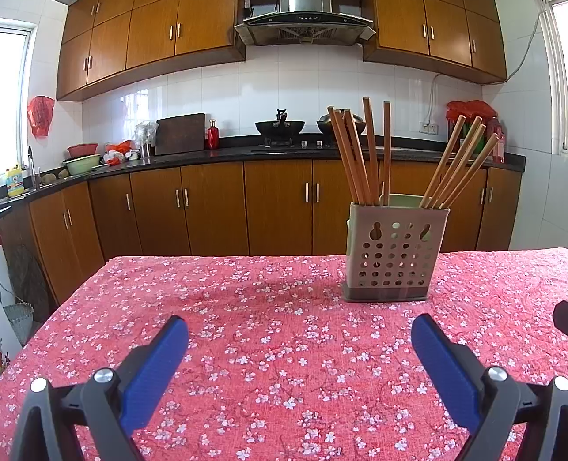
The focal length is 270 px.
Q: Is the gap between the camera and the spot at column 384, row 20 smaller than 2.7 meters? Return a boolean.
A: true
Q: Is the gap between the camera and the spot at column 314, row 217 smaller than 3 meters? Return a boolean.
A: true
Q: Is the gap between the camera and the spot at column 236, row 117 smaller than 4 meters? Return a boolean.
A: true
Q: Is the gap between the camera and the spot at column 157, row 351 smaller than 0.2 meters? Return a boolean.
A: true
Q: Is the gap between the camera and the spot at column 432, row 153 smaller than 1 meter? Return a boolean.
A: false
Q: Is the gap between the camera and the spot at column 396, row 334 smaller than 0.2 meters? Return a boolean.
A: false
